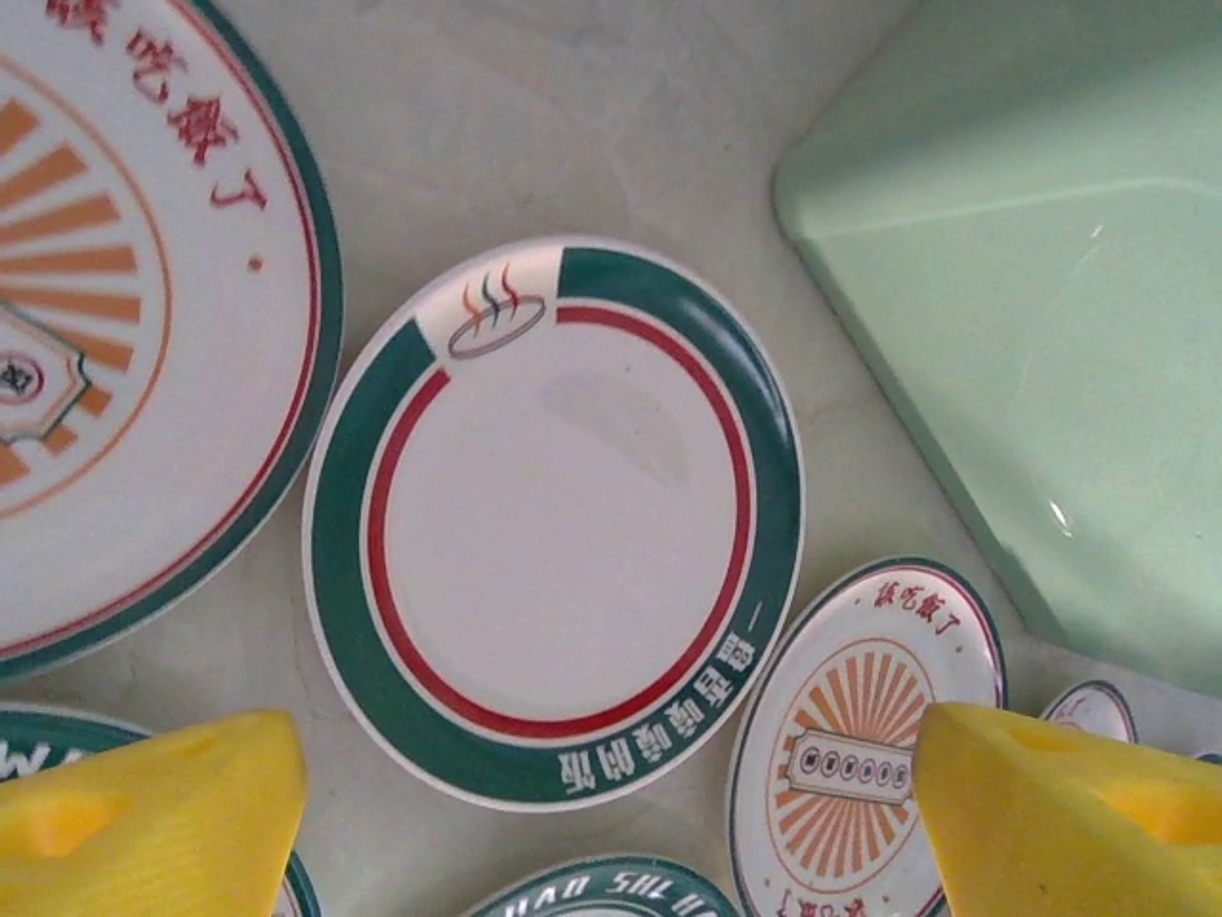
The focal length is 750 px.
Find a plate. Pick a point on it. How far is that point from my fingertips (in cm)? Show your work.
Where the fingertips would meet: at (606, 744), depth ~ 9.3 cm
Plate: at (554, 535), depth ~ 25.3 cm
Forward = object depth - fingertip depth = 25.3 - 9.3 = 16.0 cm
Right of the fingertips ~ -1.6 cm
Down from the fingertips ~ -1.0 cm
Distance = sqrt(forward**2 + right**2 + down**2) = sqrt(16.0**2 + (-1.6)**2 + (-1.0)**2) = 16.1 cm
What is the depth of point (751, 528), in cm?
28.8
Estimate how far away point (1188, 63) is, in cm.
16.8
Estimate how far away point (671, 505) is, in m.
0.277
